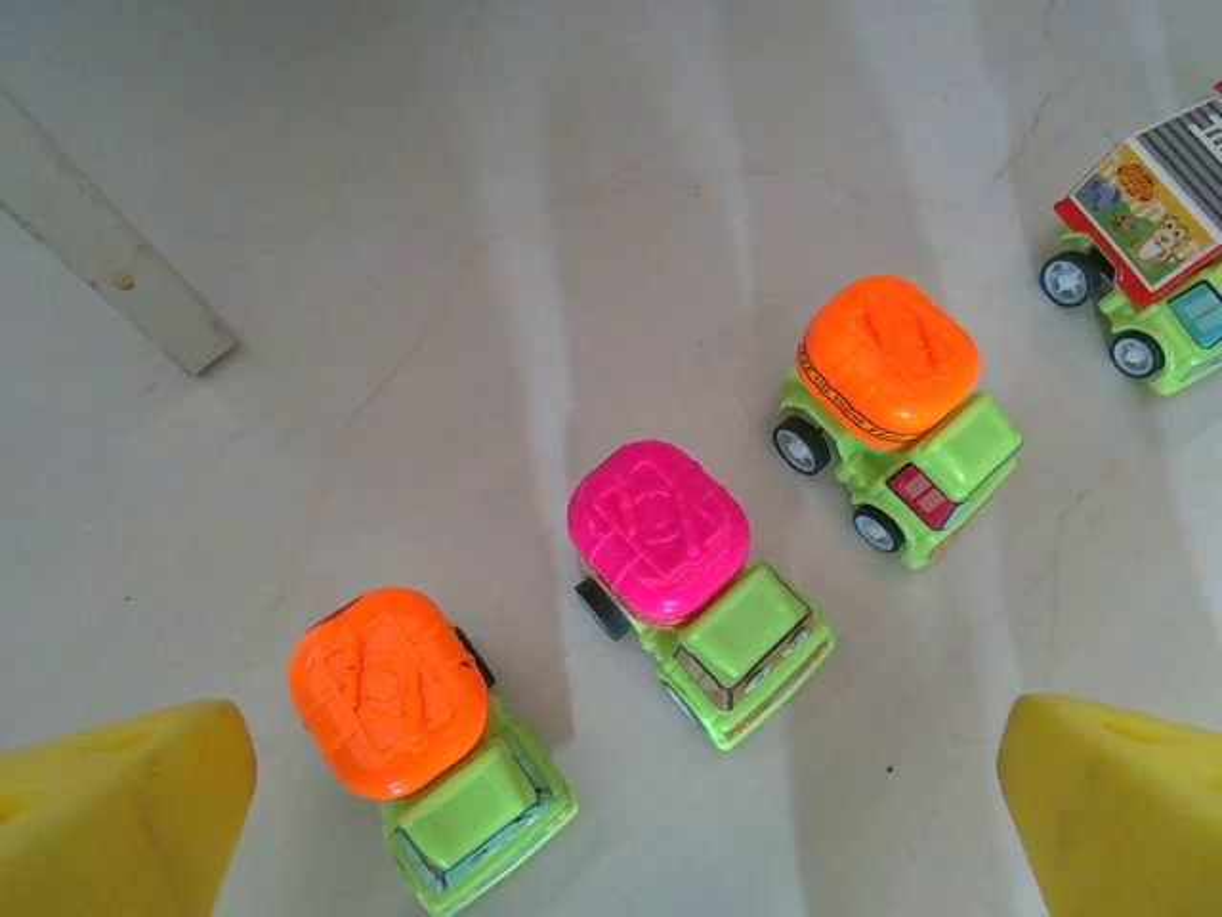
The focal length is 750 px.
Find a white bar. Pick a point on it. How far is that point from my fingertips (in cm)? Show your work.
Where the fingertips would meet: pixel (624, 737), depth: about 9.4 cm
White bar: pixel (115, 249), depth: about 12.5 cm
Forward = object depth - fingertip depth = 12.5 - 9.4 = 3.1 cm
Right of the fingertips: about -8.5 cm
Down from the fingertips: about -7.0 cm
Straight-line distance = sqrt(forward^2 + right^2 + down^2) = sqrt(3.1^2 + (-8.5)^2 + (-7.0)^2) = 11.4 cm
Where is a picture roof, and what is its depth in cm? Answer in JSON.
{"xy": [1154, 230], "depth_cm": 15.2}
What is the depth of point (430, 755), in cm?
10.8
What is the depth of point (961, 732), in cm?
14.4
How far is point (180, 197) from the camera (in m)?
0.179
